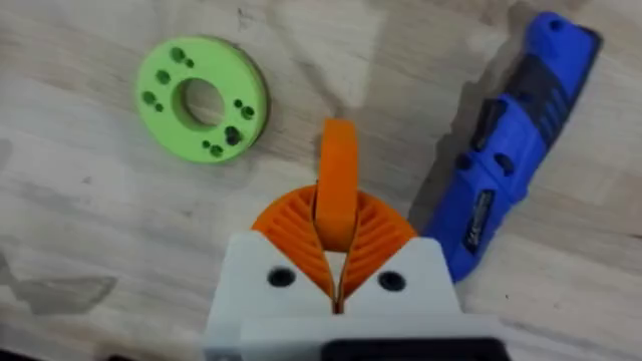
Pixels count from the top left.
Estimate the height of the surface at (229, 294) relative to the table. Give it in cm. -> Measured up from the table, the surface at (229, 294) is at 20.0 cm.
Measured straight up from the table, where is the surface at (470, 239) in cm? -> The surface at (470, 239) is 4.2 cm above the table.
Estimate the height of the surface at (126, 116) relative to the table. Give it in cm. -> Relative to the table, the height of the surface at (126, 116) is 0.0 cm.
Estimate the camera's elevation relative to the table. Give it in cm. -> The lens's height over the table is 26.7 cm.
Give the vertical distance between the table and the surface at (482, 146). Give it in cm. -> Relative to the table, the height of the surface at (482, 146) is 3.4 cm.
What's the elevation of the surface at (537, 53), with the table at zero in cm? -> Measured up from the table, the surface at (537, 53) is at 2.9 cm.
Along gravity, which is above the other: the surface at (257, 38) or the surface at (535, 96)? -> Of the surface at (257, 38) and the surface at (535, 96), the surface at (535, 96) is higher.
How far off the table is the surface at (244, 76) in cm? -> Measured up from the table, the surface at (244, 76) is at 1.8 cm.
